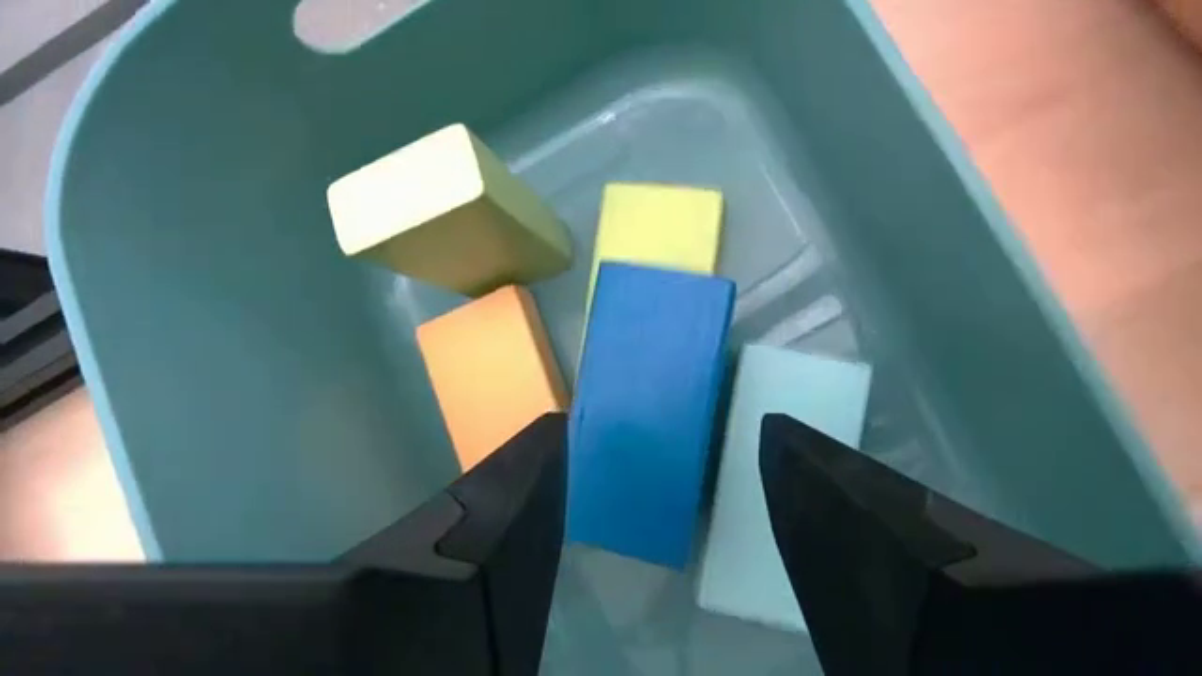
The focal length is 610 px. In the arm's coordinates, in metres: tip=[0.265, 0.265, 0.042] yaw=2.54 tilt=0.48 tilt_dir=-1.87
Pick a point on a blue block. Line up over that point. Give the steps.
Blue block: pixel (652, 363)
Where the gripper would land: (668, 444)
Error right in the picture ≈ -0.003 m
Error up in the picture ≈ 0.016 m
Picture right, in the arm's axes = (cos(yaw), sin(yaw)) = (cos(2.54), sin(2.54)) = (-0.824, 0.566)
Picture up, in the arm's axes = (-sin(yaw), cos(yaw)) = (-0.566, -0.824)
Move = error right × picture right + error up × picture up = -0.003 × (-0.824, 0.566) + 0.016 × (-0.566, -0.824) = (-0.007, -0.015) m
New position = tip + move = (0.265, 0.265) + (-0.007, -0.015) = (0.258, 0.250) m
Length of the move = √((-0.007)² + (-0.015)²) = 0.017 m
Already lined up (within 0.02 m)? 0.017 < 0.02, so yes
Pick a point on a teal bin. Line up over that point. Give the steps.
Teal bin: pixel (754, 96)
Where the gripper would land: (668, 444)
Error right in the picture ≈ 0.022 m
Error up in the picture ≈ 0.085 m
Picture right, in the arm's axes = (cos(yaw), sin(yaw)) = (cos(2.54), sin(2.54)) = (-0.824, 0.566)
Picture up, in the arm's axes = (-sin(yaw), cos(yaw)) = (-0.566, -0.824)
Move = error right × picture right + error up × picture up = 0.022 × (-0.824, 0.566) + 0.085 × (-0.566, -0.824) = (-0.066, -0.058) m
New position = tip + move = (0.265, 0.265) + (-0.066, -0.058) = (0.199, 0.207) m
Length of the move = √((-0.066)² + (-0.058)²) = 0.088 m
Already lined up (within 0.02 m)? 0.088 ≥ 0.02, so no
